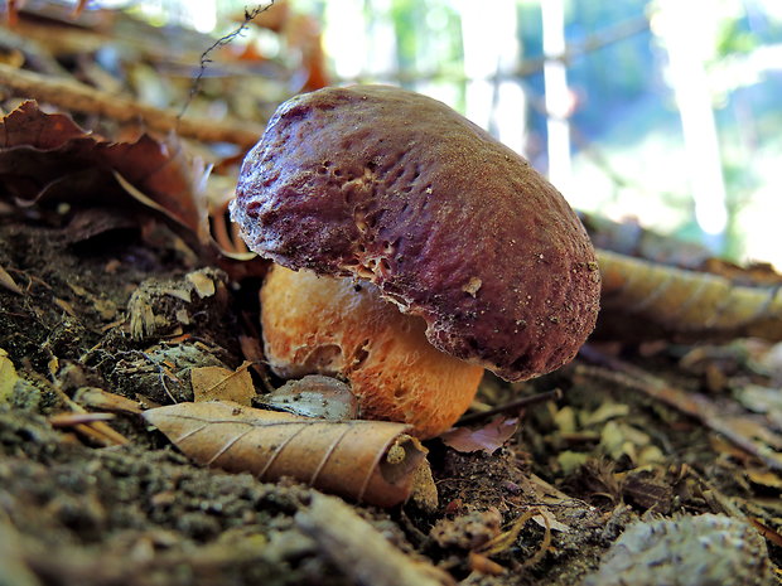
To pick up the mushroom at 410,252, how wide is it across?
7.5 cm or so.
Distance between the mushroom stem at 362,349 and the dried leaf fragment at 298,448 please
Around 3.4 cm, point to point.
Estimate how far from the lens the mushroom at 410,252 is.
It's 13.5 cm away.
how long is the dried leaf fragment at 298,448 actually, not in the image
It comes to about 5.2 cm.
Which one is more distant from the lens: the dried leaf fragment at 298,448 or the mushroom stem at 362,349?
The mushroom stem, I'd say.
